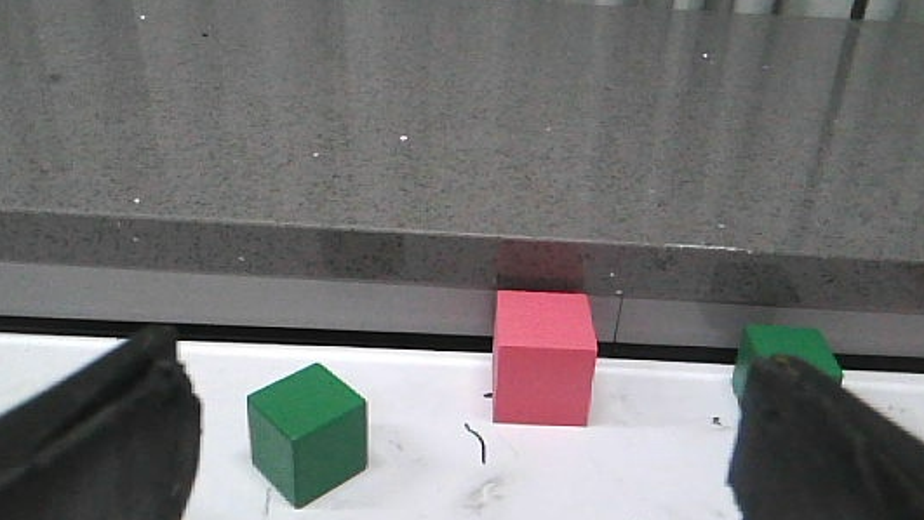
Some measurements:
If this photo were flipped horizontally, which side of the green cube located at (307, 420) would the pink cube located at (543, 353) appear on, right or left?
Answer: left
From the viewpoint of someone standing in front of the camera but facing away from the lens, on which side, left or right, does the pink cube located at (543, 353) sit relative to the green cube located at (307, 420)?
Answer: right
